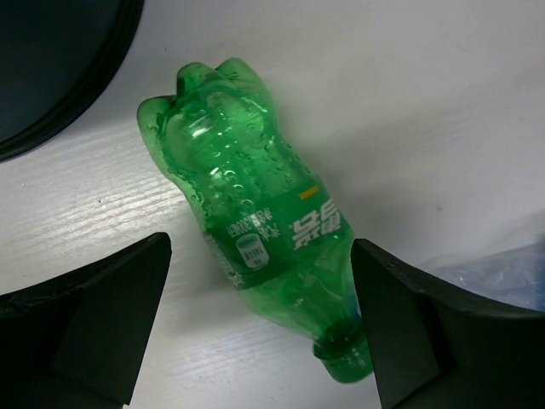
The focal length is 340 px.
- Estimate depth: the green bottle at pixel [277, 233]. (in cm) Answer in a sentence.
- The camera sees the green bottle at pixel [277, 233] at a depth of 13.6 centimeters.
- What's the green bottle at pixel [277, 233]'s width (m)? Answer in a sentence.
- Side to side, the width of the green bottle at pixel [277, 233] is about 0.056 meters.
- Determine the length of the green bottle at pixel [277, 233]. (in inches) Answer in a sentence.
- The longest measurement of the green bottle at pixel [277, 233] is around 6.4 inches.
